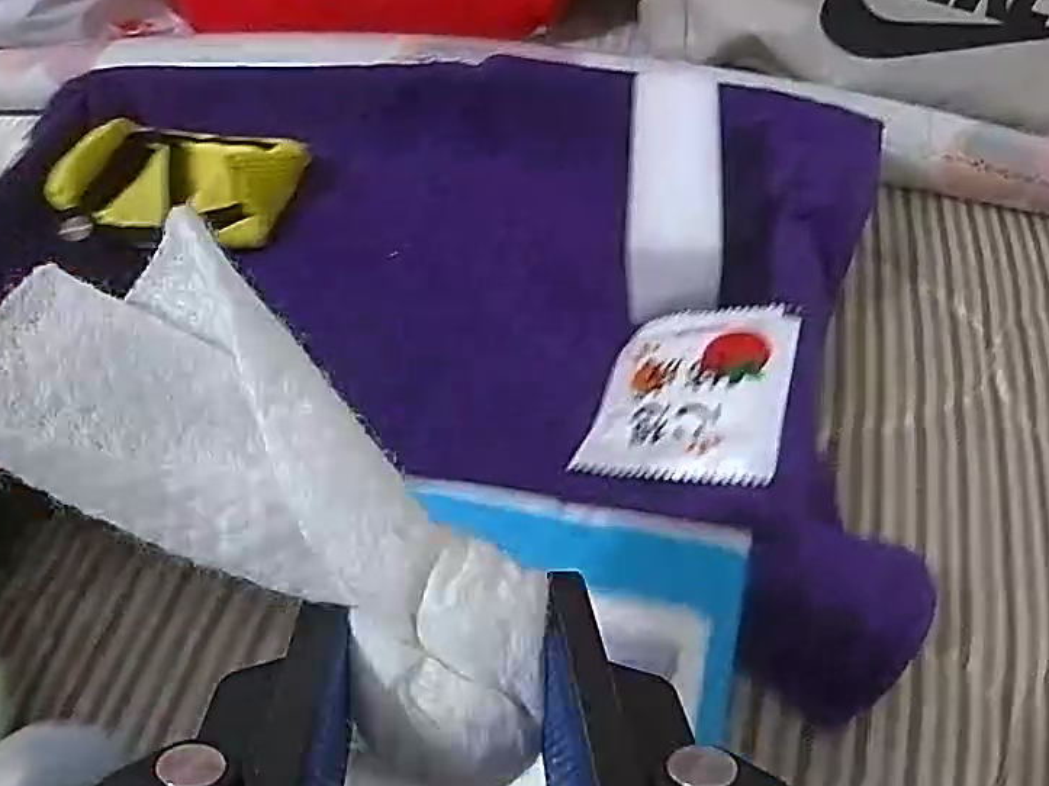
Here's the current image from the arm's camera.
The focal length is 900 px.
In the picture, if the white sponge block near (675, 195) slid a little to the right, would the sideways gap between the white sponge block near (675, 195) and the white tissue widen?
yes

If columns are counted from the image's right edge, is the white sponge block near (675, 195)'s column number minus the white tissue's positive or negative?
negative

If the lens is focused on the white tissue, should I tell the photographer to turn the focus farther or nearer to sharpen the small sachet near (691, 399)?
farther

